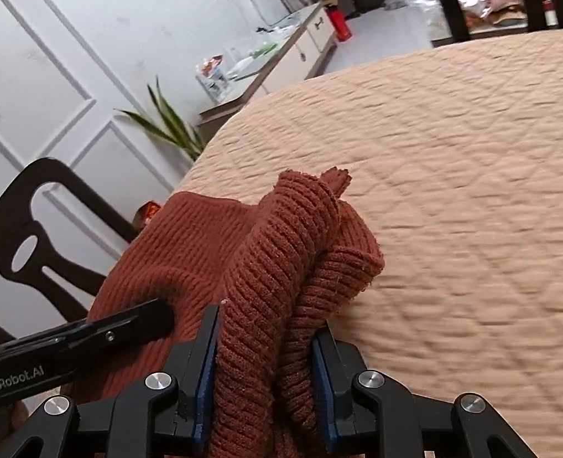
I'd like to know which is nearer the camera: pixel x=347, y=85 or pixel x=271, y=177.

Pixel x=271, y=177.

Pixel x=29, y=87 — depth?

Roughly 101.9 cm.

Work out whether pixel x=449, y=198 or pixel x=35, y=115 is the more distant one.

Pixel x=35, y=115.

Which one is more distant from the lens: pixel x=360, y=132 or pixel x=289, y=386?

Pixel x=360, y=132.

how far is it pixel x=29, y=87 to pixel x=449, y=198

Roughly 149.7 cm.

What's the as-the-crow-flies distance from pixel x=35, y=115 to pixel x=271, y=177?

Roughly 127.7 cm.

